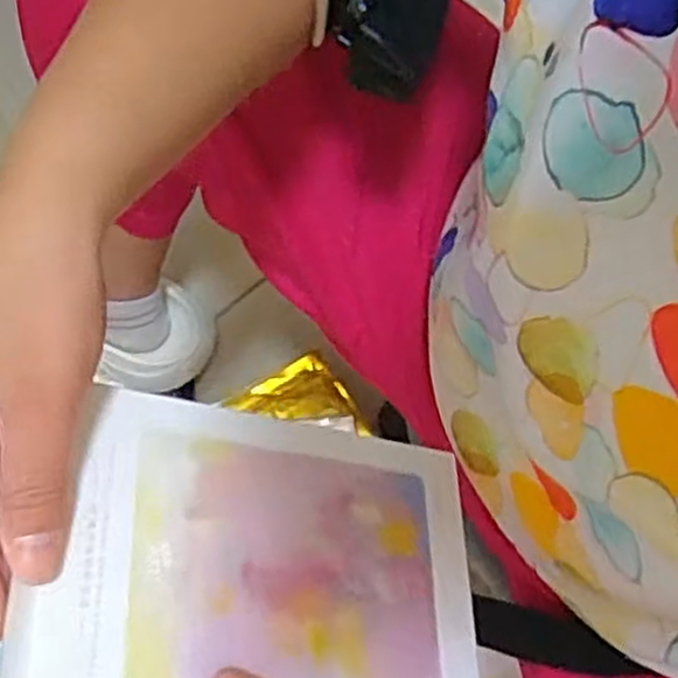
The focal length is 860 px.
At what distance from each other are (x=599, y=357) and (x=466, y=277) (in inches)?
2.35

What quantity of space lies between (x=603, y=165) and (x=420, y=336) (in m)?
0.237

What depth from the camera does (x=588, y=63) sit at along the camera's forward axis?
0.802 feet

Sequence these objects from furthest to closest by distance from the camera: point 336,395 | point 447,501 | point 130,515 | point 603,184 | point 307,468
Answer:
1. point 336,395
2. point 447,501
3. point 307,468
4. point 130,515
5. point 603,184

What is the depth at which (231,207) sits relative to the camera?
501 mm

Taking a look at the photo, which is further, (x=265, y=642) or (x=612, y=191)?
(x=265, y=642)

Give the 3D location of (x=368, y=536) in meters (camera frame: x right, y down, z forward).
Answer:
(0.011, 0.075, 0.337)

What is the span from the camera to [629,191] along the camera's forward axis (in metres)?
0.253

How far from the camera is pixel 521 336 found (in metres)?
0.296

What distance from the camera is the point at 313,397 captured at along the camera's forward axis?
732 mm

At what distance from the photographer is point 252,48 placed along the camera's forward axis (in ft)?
1.046

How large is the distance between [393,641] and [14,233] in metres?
0.198

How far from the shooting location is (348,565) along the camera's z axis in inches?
12.88

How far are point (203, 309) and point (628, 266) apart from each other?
1.901 feet

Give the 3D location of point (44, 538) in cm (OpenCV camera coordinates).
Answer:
(-8.6, 5.8, 25.5)

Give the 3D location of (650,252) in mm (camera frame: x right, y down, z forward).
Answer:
(94, -26, 259)

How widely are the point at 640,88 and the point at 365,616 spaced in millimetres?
206

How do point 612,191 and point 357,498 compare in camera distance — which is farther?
point 357,498

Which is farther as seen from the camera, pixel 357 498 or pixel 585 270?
pixel 357 498

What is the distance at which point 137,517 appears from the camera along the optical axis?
0.287m

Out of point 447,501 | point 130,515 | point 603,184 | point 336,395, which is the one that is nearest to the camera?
point 603,184

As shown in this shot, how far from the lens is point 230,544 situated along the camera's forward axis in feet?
0.992

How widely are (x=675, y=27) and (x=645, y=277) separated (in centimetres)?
7.4
